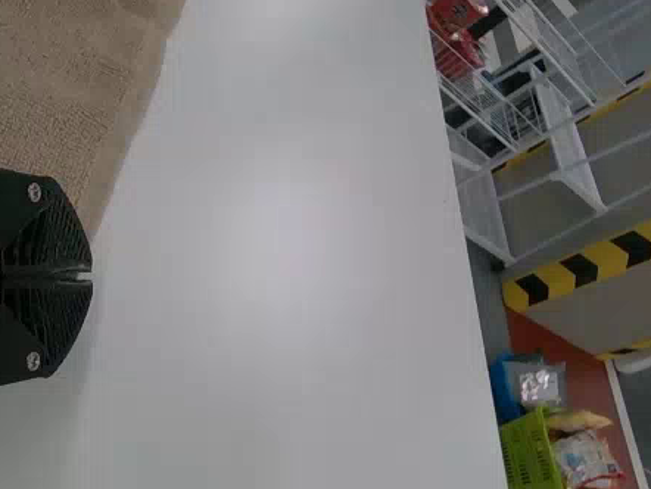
Depth estimate for the point at (405, 479), please. Answer in a sentence.
=> It's roughly 296 millimeters from the lens.
What depth would a depth sensor at the camera report for the point at (379, 335)? Answer in a sentence.
=> It's roughly 334 millimeters from the lens.
What's the camera depth reading for the point at (628, 324)? Answer in a sentence.
=> That's 2454 millimeters.
Tell me the distance from the viewpoint to the point at (102, 189). Tell me briefly.
=> 246 millimeters, roughly.
What depth would a depth sensor at the camera report for the point at (262, 339)? Answer in a sentence.
=> The camera is 272 millimeters from the point at (262, 339).
The point at (379, 335) from the point at (102, 189), distance? Tell me briefly.
=> 172 millimeters
